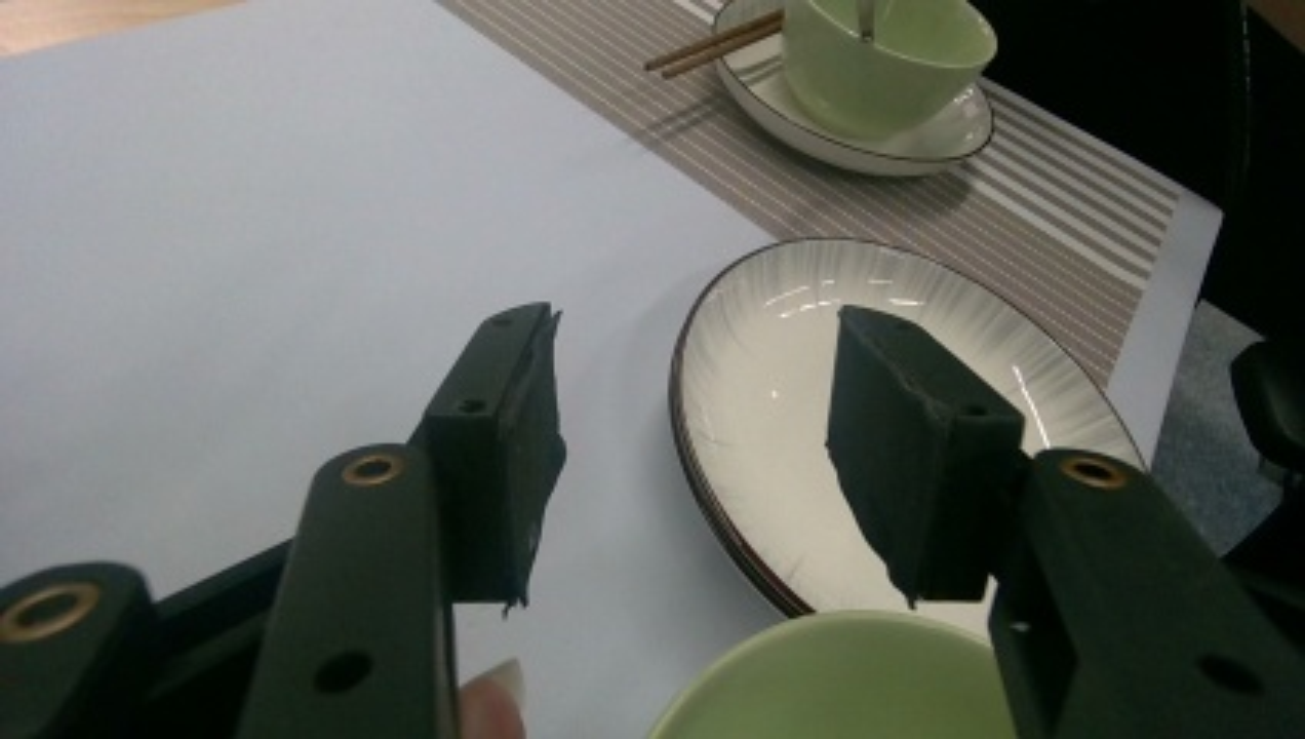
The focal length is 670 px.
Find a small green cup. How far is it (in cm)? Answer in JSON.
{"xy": [872, 84], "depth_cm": 34.9}
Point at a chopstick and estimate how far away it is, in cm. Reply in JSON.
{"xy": [700, 56], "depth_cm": 39.3}
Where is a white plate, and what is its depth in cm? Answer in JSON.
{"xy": [931, 146], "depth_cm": 39.4}
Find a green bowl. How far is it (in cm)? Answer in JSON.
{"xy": [854, 672], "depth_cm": 14.2}
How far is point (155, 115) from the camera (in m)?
0.295
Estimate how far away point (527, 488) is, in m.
0.089
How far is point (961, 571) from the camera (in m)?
0.081
